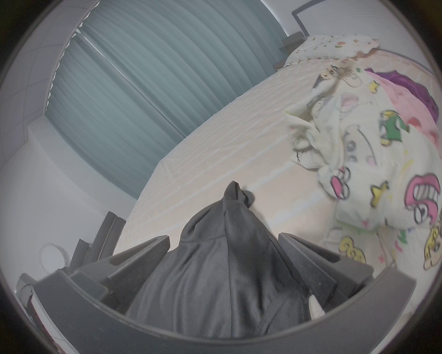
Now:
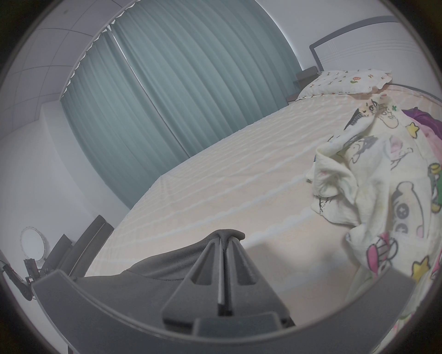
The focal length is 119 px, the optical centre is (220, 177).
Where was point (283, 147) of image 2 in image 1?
[270, 114]
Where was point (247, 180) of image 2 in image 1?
[239, 147]
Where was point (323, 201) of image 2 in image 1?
[300, 153]
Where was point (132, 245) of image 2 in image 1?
[148, 223]
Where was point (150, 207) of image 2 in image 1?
[158, 189]
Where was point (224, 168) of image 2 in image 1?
[219, 141]
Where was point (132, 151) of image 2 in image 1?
[127, 142]
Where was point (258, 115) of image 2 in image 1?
[247, 85]
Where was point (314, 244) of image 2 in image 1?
[294, 186]
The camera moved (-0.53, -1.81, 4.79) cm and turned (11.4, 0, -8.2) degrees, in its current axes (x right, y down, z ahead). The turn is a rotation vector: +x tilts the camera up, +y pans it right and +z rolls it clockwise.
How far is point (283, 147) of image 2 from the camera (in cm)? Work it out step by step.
In image 1: (270, 114)
Lens distortion: too large to triangulate
Depth ≈ 33.4 cm
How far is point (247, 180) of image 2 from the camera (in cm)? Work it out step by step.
In image 1: (239, 147)
Lens distortion: small
With the camera's turn undone = (239, 147) rotated by (-11.4, 0, 8.2) degrees = (241, 174)
Disparity in x = 241 - 247 = -6 px, too small to triangulate
Depth ≈ 30.0 cm
